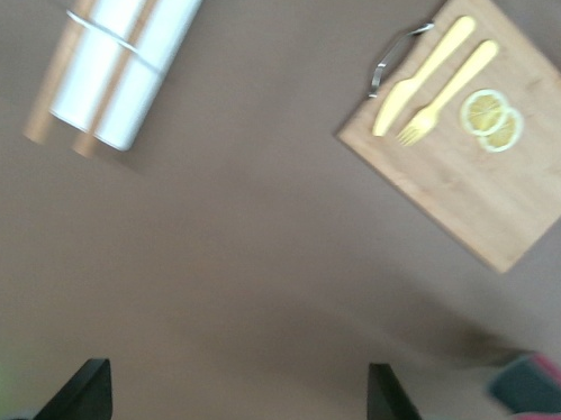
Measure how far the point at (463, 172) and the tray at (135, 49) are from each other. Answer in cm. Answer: 44 cm
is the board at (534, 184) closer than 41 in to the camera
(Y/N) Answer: Y
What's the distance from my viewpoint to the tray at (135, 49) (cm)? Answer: 43 cm
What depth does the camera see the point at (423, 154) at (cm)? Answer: 58 cm
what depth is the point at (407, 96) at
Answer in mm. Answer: 556 mm
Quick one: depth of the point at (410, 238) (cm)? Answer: 63 cm
